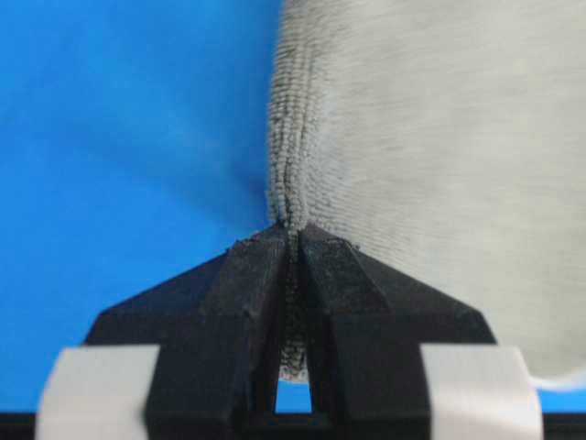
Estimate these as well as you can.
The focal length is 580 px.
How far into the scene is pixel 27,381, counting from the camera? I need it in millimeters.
274 millimetres.

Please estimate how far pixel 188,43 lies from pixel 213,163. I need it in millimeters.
53 millimetres.

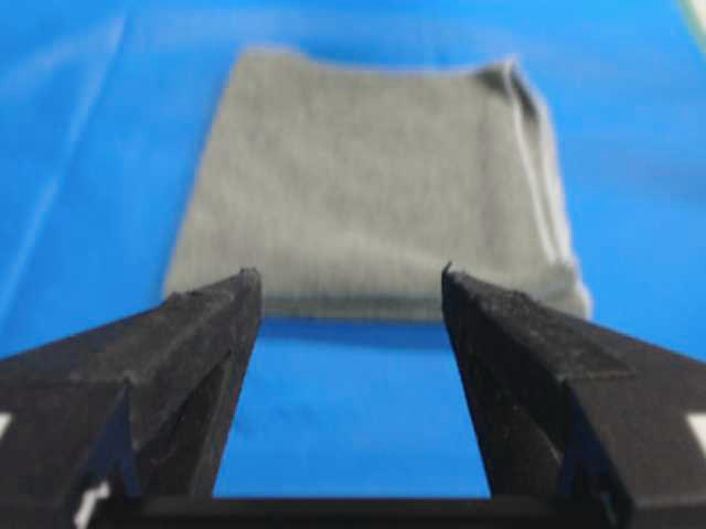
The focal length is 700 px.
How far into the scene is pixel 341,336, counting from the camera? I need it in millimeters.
385 millimetres.

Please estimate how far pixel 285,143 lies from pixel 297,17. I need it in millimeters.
180 millimetres.

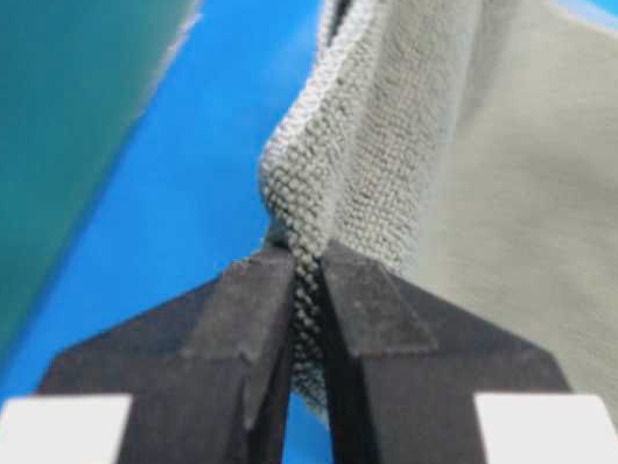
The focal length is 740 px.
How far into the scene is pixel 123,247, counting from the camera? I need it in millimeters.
300 millimetres.

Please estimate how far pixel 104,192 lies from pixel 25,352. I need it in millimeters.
72 millimetres.

